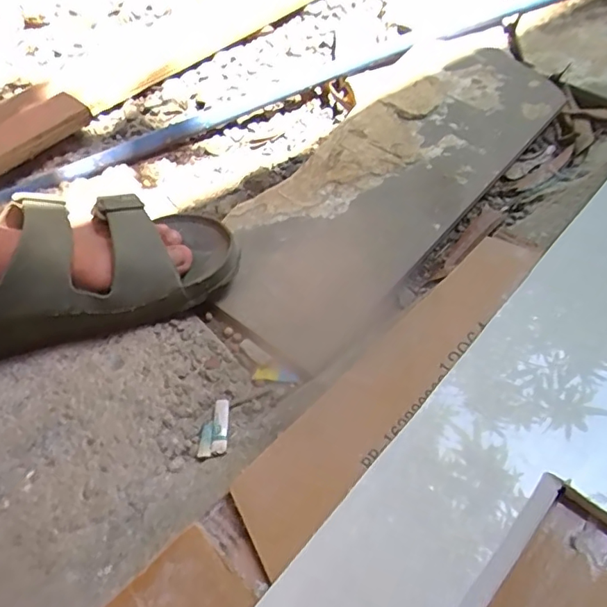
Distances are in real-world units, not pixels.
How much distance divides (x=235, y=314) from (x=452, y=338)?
17.8 centimetres

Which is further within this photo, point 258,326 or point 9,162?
point 9,162

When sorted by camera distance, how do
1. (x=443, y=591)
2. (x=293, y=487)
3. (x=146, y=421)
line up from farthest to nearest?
(x=146, y=421), (x=293, y=487), (x=443, y=591)

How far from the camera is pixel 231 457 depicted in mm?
362

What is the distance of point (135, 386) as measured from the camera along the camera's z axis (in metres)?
0.411

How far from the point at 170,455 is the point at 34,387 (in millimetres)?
134

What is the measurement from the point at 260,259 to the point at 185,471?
198mm

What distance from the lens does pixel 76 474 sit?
37.2cm

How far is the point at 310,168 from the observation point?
1.773 feet

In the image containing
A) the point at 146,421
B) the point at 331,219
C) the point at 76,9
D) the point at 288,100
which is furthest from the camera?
the point at 76,9

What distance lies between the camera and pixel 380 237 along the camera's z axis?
485 millimetres

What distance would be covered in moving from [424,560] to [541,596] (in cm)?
6.3

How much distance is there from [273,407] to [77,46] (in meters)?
0.719

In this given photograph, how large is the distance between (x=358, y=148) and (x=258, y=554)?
1.325ft

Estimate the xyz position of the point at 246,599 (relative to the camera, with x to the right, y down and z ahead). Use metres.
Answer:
(-0.032, 0.165, 0.293)

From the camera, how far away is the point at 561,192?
1.616 feet

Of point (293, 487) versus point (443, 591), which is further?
point (293, 487)

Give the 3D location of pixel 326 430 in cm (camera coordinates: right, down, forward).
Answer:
(1.6, 8.6, 35.6)

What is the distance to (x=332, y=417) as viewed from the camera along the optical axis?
363mm

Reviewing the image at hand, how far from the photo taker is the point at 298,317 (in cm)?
45.0

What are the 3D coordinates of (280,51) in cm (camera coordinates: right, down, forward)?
(-3.4, -36.9, 76.9)

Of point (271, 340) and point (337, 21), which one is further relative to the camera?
point (337, 21)

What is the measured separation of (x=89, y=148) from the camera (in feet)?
2.154
